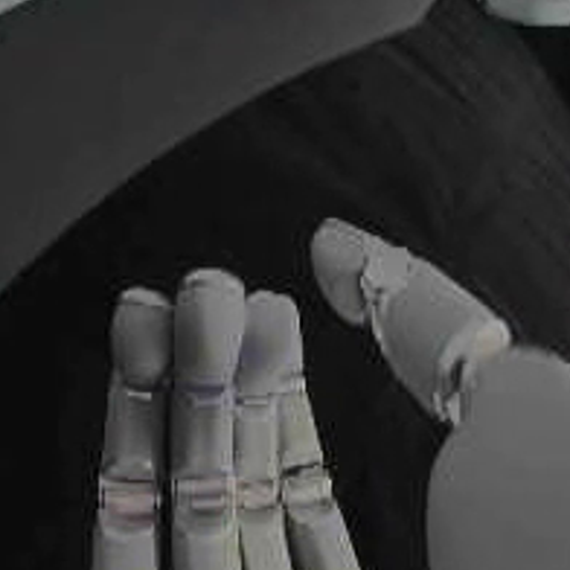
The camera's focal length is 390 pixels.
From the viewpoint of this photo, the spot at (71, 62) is 20 centimeters away.
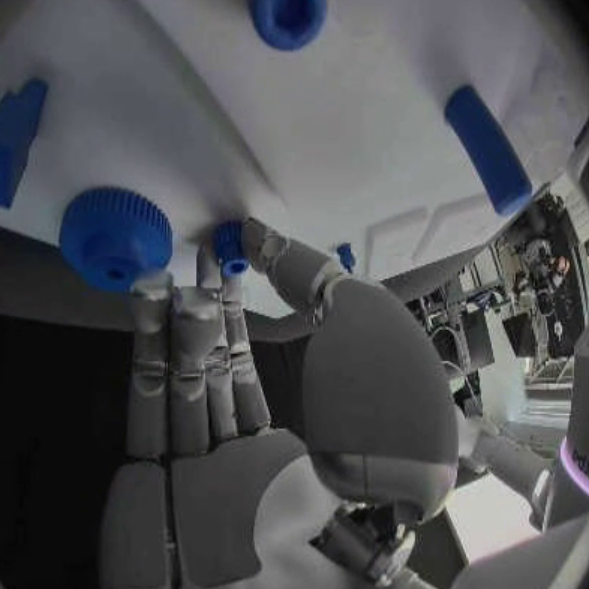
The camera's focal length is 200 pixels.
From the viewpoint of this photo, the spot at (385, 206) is 13 centimeters away.
